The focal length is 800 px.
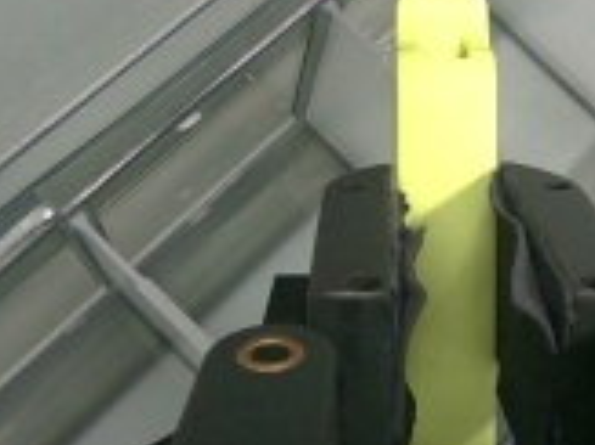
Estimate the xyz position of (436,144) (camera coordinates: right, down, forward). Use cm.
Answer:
(1.7, -0.9, 9.4)

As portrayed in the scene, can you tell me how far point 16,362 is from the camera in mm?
141

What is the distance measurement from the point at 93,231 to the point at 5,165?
0.111 feet

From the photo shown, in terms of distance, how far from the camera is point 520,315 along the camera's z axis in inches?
3.37

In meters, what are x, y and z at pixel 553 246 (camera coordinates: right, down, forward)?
(0.028, 0.003, 0.083)

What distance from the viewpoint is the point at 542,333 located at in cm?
8.0

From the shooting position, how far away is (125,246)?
0.15 meters

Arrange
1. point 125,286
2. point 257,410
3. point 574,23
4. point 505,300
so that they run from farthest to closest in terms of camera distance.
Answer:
point 574,23 → point 125,286 → point 505,300 → point 257,410

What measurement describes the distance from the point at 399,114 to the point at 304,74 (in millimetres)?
50

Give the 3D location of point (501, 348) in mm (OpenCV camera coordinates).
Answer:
(25, 15, 92)

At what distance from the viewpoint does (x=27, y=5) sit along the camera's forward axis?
0.517ft

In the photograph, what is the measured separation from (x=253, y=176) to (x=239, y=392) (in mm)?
88

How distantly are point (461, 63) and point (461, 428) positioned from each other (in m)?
0.04

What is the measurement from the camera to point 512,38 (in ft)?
0.56

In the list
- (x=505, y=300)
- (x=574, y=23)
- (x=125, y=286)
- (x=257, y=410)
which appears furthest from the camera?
(x=574, y=23)

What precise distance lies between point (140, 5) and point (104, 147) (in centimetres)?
5.4

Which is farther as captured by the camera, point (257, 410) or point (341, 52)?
point (341, 52)

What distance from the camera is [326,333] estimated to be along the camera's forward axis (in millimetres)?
78

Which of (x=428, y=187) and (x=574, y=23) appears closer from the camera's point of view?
(x=428, y=187)

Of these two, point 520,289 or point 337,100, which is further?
point 337,100

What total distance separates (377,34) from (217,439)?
120 millimetres

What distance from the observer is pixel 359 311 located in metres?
0.08

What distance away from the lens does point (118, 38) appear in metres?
0.16
